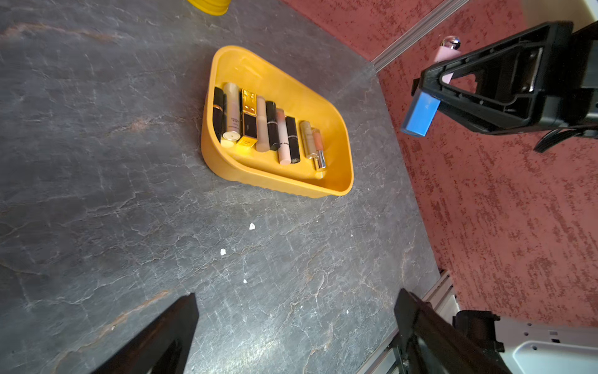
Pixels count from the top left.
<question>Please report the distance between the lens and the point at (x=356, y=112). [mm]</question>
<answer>About 586 millimetres.</answer>
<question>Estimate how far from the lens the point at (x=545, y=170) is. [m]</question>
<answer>About 0.528 metres.</answer>
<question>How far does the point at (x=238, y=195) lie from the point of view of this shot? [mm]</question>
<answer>About 285 millimetres.</answer>
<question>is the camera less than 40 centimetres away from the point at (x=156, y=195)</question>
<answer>Yes.</answer>
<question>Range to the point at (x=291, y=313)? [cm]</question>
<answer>About 28.8 centimetres.</answer>
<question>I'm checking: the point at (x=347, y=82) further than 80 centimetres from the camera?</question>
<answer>No.</answer>
